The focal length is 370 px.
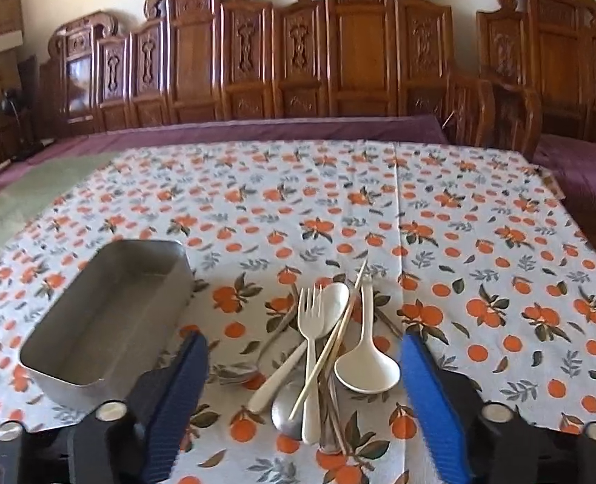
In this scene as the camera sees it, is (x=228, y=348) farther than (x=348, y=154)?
No

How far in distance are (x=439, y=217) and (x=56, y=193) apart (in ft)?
2.62

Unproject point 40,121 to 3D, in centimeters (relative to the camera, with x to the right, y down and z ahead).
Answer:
(-150.6, -70.7, 172.0)

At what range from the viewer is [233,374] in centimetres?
31.8

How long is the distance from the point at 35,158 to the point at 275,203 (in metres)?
1.52

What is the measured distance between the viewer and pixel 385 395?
287mm

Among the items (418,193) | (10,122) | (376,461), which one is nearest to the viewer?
(376,461)

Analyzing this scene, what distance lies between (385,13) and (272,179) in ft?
3.27

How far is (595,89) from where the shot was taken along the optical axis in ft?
3.46

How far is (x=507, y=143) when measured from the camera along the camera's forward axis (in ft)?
2.97

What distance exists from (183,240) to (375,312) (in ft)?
0.95

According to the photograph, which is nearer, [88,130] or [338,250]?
[338,250]

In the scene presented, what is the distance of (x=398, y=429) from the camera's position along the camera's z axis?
0.26 meters

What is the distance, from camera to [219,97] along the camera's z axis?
145.7 centimetres

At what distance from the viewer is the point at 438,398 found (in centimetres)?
8.4

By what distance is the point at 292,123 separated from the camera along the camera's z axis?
1.32 metres

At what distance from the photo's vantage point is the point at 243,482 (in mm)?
231

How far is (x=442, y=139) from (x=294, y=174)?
657 mm

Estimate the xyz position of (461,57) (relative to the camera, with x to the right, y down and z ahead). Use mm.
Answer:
(640, -733, 1245)

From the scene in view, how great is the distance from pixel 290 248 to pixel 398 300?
15.9 centimetres

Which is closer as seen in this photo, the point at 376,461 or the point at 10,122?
the point at 376,461

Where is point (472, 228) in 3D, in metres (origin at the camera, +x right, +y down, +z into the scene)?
(0.244, -0.019, 0.484)

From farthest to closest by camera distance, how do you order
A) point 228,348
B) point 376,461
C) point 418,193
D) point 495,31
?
point 495,31, point 418,193, point 228,348, point 376,461
